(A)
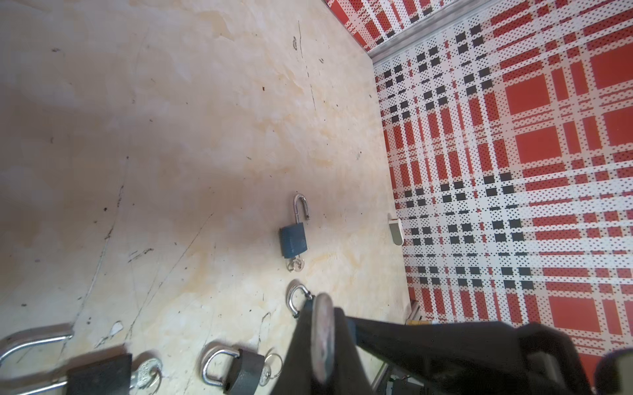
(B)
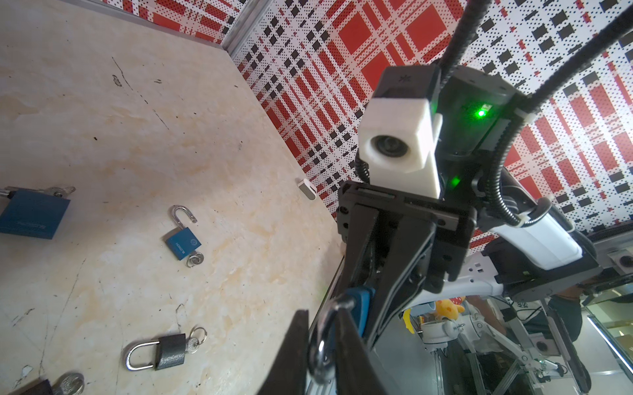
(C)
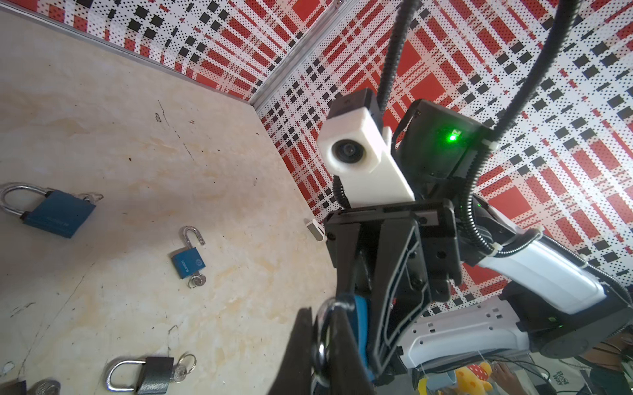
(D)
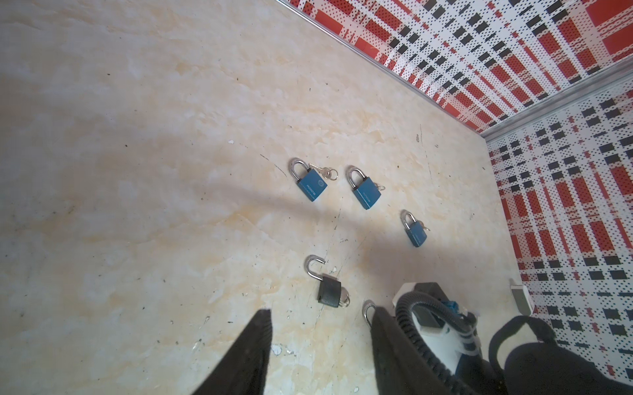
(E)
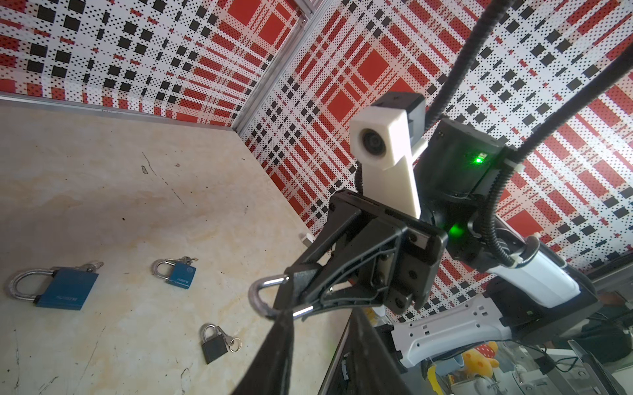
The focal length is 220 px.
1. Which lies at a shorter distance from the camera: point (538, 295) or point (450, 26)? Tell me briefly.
The nearer one is point (538, 295).
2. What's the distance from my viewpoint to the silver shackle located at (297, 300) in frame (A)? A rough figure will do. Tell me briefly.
The silver shackle located at (297, 300) in frame (A) sits about 28 centimeters away.
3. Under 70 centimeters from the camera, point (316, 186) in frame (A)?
yep
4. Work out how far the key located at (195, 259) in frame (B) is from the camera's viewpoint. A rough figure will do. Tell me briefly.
Close to 35 centimeters.
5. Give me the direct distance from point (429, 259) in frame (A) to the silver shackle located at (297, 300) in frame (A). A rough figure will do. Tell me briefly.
That's roughly 52 centimeters.
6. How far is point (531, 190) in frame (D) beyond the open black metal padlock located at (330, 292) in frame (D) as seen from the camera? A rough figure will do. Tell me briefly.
Close to 39 centimeters.
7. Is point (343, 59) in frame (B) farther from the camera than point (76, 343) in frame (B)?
yep
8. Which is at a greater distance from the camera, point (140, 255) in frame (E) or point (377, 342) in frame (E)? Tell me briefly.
Looks like point (140, 255) in frame (E).
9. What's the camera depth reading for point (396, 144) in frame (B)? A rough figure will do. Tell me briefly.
Approximately 12 centimeters.
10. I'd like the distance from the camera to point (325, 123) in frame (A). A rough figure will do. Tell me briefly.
Somewhere near 40 centimeters.
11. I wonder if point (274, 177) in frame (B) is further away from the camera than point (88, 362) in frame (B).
yep
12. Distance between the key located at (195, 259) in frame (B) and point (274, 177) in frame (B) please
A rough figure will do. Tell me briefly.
It comes to 29 centimeters.
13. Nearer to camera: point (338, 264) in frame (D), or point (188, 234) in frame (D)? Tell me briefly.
Point (188, 234) in frame (D) is the nearer one.
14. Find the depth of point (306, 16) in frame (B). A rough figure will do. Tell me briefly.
About 65 centimeters from the camera.
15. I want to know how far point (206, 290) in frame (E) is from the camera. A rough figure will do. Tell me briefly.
I'd say 41 centimeters.
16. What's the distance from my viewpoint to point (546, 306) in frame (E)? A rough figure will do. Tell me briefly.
33 centimeters from the camera.
